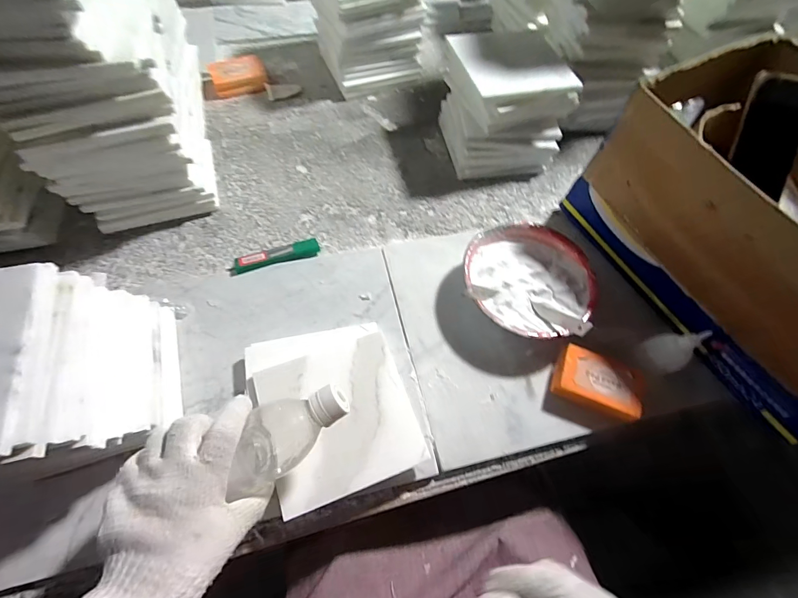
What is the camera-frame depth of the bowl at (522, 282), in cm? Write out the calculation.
Edges: (464, 281), (596, 282)
Actual size parallel to the image plane ≈ 17.6 cm
Size in pixels = √((596 - 464)² + (282 - 281)²) = 132 px
Focal length ≈ 380 px
Distance from the camera = focal length × actual size / size in pixels = 380 × 17.6 / 132 = 50.7 cm
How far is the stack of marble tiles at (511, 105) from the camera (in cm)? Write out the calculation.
Edges: (511, 32), (511, 177)
Actual size parallel to the image plane ≈ 23.6 cm
Size in pixels = 177 - 32 = 145 px
Distance from the camera = focal length × actual size / size in pixels = 380 × 23.6 / 145 = 61.8 cm
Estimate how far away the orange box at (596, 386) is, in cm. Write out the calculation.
Edges: (552, 371), (642, 407)
Actual size parallel to the image plane ≈ 11.6 cm
Size in pixels = √((642 - 552)² + (407 - 371)²) = 97 px
Distance from the camera = focal length × actual size / size in pixels = 380 × 11.6 / 97 = 45.4 cm
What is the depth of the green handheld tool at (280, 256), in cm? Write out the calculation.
Edges: (231, 267), (320, 246)
Actual size parallel to the image plane ≈ 12.7 cm
Size in pixels = √((320 - 231)² + (267 - 246)²) = 91 px
Distance from the camera = focal length × actual size / size in pixels = 380 × 12.7 / 91 = 53.0 cm
